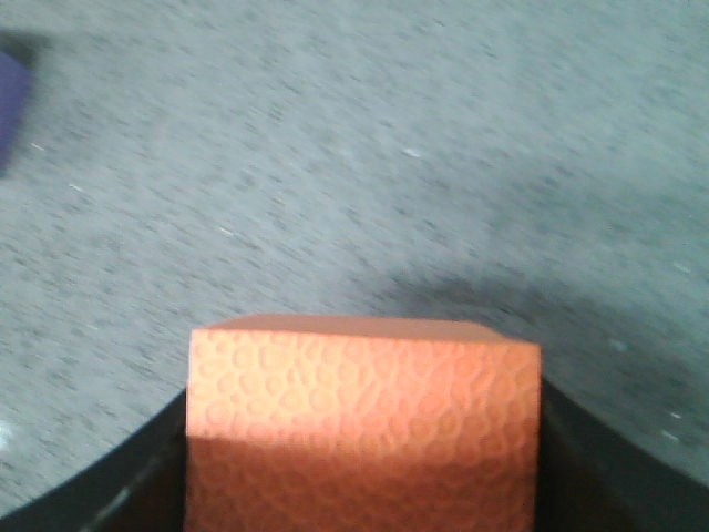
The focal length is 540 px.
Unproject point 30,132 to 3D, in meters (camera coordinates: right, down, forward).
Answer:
(-0.161, -0.060, 0.276)

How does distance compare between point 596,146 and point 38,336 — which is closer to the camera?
point 596,146

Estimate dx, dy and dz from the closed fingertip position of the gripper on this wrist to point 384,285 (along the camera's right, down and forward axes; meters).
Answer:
(0.011, -0.019, 0.108)

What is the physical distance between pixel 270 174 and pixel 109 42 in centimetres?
11.8

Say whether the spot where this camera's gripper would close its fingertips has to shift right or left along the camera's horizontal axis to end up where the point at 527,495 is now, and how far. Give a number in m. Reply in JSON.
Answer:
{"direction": "right", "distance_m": 0.026}

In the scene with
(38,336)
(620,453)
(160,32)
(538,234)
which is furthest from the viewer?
(160,32)

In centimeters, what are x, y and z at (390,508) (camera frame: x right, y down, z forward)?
(0.6, 4.2, 9.0)

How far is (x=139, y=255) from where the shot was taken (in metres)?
0.251

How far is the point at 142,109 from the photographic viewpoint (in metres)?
0.269

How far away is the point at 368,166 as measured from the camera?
23.9cm

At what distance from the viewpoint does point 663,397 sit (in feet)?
0.640

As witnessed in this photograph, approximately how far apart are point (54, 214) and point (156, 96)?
7.5 cm

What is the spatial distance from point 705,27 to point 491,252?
0.421 ft

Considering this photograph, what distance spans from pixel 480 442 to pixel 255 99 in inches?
8.22

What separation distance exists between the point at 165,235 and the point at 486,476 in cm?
19.8

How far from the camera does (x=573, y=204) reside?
21.8 cm

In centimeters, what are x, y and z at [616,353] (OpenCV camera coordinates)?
(9.7, 3.7, 20.1)

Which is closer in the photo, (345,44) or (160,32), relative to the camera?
(345,44)

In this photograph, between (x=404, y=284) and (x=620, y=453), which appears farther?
(x=404, y=284)

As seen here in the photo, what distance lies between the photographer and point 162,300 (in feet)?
0.798

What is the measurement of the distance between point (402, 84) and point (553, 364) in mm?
134

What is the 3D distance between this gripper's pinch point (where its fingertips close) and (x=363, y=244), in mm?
119

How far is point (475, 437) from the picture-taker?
0.091 metres

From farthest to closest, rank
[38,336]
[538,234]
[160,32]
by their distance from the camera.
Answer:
[160,32] → [38,336] → [538,234]

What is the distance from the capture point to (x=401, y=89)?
245mm

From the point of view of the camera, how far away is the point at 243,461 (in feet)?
0.303

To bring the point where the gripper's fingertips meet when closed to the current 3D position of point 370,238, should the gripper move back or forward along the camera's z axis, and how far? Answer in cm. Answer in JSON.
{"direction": "forward", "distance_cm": 11.4}
